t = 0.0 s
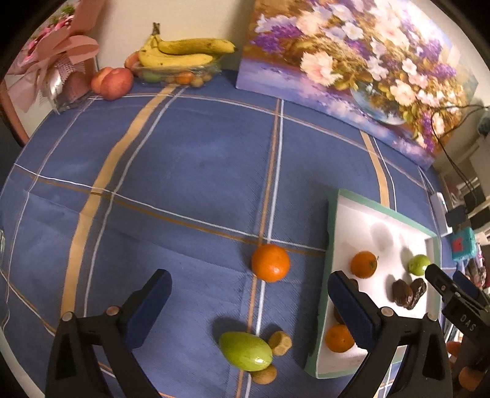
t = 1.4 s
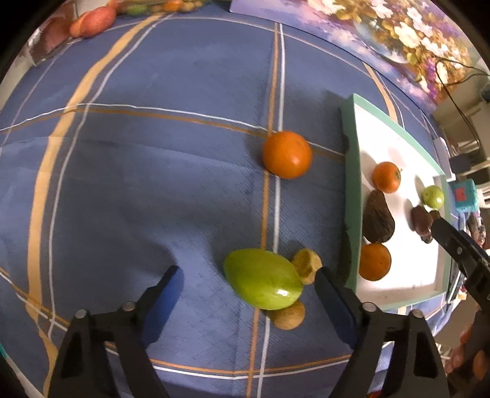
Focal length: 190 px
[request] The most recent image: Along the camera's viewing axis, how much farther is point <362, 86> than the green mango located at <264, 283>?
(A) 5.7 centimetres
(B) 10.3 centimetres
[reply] B
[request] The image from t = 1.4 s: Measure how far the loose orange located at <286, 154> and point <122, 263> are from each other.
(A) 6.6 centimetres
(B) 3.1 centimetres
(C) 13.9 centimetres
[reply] C
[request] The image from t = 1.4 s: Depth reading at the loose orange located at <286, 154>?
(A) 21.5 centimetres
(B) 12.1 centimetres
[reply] B
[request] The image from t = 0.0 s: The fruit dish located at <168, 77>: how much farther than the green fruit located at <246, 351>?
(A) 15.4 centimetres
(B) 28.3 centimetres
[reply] A
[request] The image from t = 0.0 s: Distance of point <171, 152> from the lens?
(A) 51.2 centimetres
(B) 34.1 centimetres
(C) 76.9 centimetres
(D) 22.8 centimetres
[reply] D
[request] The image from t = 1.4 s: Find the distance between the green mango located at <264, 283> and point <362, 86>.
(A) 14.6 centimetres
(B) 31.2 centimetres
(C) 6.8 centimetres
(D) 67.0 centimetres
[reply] B
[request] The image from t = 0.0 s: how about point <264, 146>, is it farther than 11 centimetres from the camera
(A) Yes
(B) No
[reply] A
